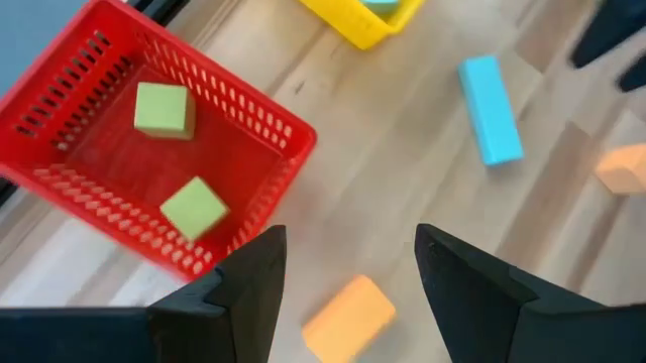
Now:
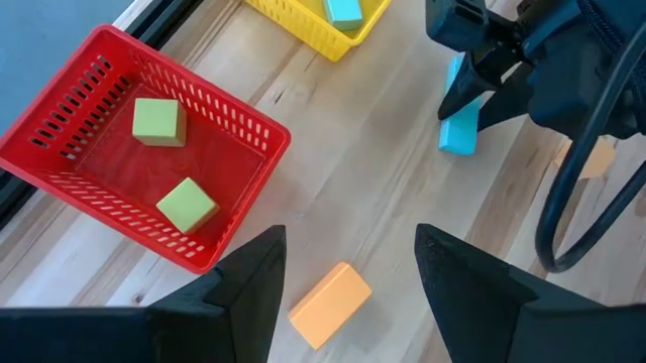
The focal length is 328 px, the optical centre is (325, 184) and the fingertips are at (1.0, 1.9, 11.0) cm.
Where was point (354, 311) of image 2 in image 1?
[376, 332]
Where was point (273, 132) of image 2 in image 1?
[295, 130]
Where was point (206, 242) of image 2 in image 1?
[214, 250]
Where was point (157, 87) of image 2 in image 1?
[163, 70]
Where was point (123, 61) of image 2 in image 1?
[124, 37]
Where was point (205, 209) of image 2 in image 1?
[215, 213]
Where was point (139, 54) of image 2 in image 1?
[144, 32]
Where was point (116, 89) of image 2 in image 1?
[115, 70]
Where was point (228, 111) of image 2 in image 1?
[245, 103]
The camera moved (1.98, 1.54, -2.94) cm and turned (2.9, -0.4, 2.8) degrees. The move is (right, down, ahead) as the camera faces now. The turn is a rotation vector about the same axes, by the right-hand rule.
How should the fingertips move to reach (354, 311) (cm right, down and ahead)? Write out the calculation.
In image 1: (376, 332)
Lens distortion: small
Corrected for the turn = (376, 332) rotated by (-2.9, 0.4, -2.8) degrees = (387, 350)
Disparity in y = 350 - 311 = 39 px
Pixels from centre = 350 - 184 = 166 px
Depth = (focal length * move down - pixels from centre * move ahead) / disparity = (328 * 1.54 - 166 * (-2.94)) / 39 = (505.12 - (-488.04)) / 39 = 993.16 / 39 = 25.5 cm
Right of the camera = (x - centre x) * depth / focal length = (354 - 325) * 25.5 / 328 = 2.3 cm
Down from the camera = (y - centre y) * depth / focal length = (311 - 184) * 25.5 / 328 = 9.9 cm
Offset = (right, down, depth) - fingertips = (2.3, 9.9, 25.5) - (1.0, 1.9, 11.0) = (1.3, 8.0, 14.5) cm
Between the fingers? no
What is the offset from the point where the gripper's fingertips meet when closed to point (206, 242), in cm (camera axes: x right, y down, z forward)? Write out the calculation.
In image 1: (214, 250)
Lens distortion: small
Corrected for the turn = (214, 250) rotated by (-2.9, 0.4, -2.8) degrees = (219, 273)
Disparity in y = 273 - 242 = 31 px
Pixels from centre = 273 - 184 = 89 px
Depth = (focal length * move down - pixels from centre * move ahead) / disparity = (328 * 1.54 - 89 * (-2.94)) / 31 = (505.12 - (-261.66)) / 31 = 766.78 / 31 = 24.7 cm
Right of the camera = (x - centre x) * depth / focal length = (206 - 325) * 24.7 / 328 = -9.0 cm
Down from the camera = (y - centre y) * depth / focal length = (242 - 184) * 24.7 / 328 = 4.4 cm
Offset = (right, down, depth) - fingertips = (-9.0, 4.4, 24.7) - (1.0, 1.9, 11.0) = (-10.0, 2.5, 13.7) cm
Between the fingers? no
